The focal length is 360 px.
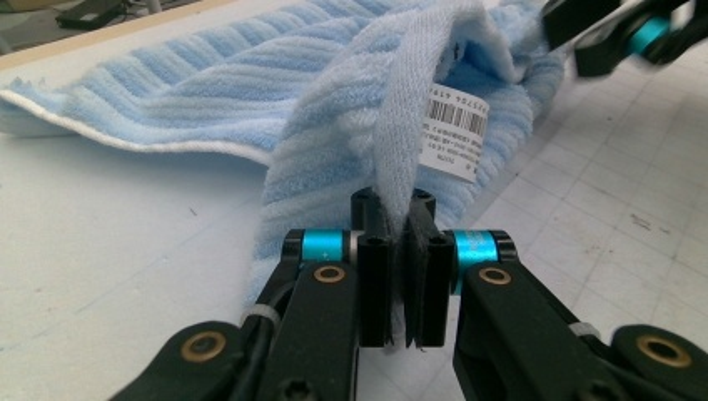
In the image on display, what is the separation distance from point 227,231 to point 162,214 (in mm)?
32

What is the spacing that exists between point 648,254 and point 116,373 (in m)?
0.208

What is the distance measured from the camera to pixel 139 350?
4.71 inches

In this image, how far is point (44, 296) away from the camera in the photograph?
0.131 metres

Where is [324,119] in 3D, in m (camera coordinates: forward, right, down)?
(0.116, -0.009, -0.026)

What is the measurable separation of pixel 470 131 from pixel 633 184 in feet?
0.353

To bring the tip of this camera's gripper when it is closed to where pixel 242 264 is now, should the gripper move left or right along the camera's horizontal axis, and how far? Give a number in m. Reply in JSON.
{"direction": "left", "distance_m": 0.053}

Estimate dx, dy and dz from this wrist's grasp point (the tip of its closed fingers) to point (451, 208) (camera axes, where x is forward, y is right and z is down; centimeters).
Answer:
(2.0, 2.6, -0.5)

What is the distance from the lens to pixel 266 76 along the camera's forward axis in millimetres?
189

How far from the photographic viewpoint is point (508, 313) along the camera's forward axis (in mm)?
60

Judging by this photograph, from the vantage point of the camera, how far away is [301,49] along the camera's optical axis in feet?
0.633

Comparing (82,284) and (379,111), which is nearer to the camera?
(379,111)

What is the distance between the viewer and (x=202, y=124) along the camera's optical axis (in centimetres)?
18.4

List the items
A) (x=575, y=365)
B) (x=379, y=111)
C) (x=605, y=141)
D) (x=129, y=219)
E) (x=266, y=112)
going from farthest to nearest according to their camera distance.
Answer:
1. (x=605, y=141)
2. (x=266, y=112)
3. (x=129, y=219)
4. (x=379, y=111)
5. (x=575, y=365)

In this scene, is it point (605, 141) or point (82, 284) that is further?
point (605, 141)

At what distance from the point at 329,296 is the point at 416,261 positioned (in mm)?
25

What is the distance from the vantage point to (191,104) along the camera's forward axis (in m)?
0.186

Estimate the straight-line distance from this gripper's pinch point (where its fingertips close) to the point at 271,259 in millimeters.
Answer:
41

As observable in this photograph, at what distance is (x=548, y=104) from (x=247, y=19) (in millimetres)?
196

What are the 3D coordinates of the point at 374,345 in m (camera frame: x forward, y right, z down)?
(0.082, 0.005, 0.033)

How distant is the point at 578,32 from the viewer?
0.182m

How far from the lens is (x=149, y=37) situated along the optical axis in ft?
0.894

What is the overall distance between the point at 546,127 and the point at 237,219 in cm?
18.1

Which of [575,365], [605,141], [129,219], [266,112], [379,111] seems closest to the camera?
[575,365]

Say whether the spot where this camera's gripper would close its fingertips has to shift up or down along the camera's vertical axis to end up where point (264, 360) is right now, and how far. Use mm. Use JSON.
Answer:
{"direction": "down", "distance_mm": 18}

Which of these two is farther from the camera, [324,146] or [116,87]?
[116,87]

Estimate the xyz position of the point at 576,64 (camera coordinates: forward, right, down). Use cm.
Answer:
(17.1, 10.6, -6.5)
